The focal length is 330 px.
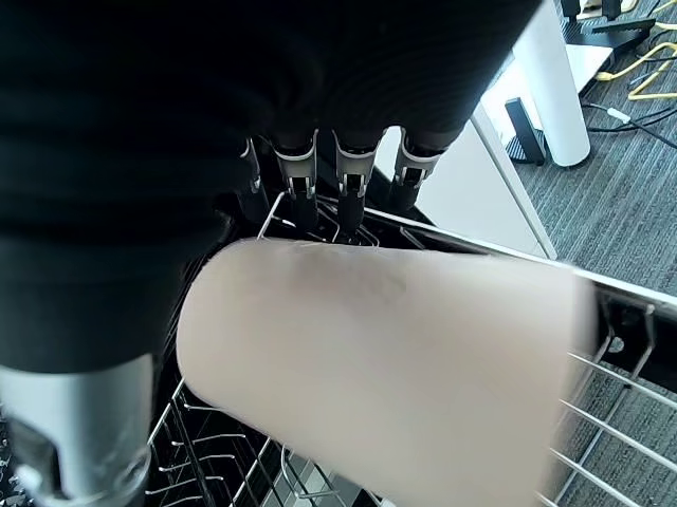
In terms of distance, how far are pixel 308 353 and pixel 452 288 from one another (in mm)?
37

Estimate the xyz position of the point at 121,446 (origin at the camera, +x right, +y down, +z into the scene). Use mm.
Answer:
(-64, 56, 105)

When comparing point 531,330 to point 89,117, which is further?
point 531,330

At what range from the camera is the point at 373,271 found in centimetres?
8.4

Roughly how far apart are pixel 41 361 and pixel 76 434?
0.03 meters

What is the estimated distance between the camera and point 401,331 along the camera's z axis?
75mm

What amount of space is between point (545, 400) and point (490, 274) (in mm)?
27

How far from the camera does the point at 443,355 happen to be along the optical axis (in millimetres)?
70

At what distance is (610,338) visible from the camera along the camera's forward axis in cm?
13.7

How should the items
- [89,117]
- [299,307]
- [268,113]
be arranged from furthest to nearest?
[299,307], [268,113], [89,117]

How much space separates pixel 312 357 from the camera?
80 mm

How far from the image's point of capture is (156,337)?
93mm

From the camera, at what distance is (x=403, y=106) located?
6.9 centimetres

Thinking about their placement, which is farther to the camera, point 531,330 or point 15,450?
point 15,450

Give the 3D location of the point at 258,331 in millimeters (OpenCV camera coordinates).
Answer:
(-17, 16, 85)

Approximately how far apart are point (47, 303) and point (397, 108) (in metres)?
0.08

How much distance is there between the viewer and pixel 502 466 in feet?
0.20

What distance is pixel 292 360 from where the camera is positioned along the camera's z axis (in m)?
0.08

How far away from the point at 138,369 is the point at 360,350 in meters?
0.07

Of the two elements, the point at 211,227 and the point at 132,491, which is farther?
the point at 132,491

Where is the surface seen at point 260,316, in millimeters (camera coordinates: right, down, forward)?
(-16, 12, 85)

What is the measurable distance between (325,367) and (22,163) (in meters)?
0.07

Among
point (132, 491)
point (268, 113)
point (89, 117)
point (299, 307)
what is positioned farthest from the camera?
point (132, 491)
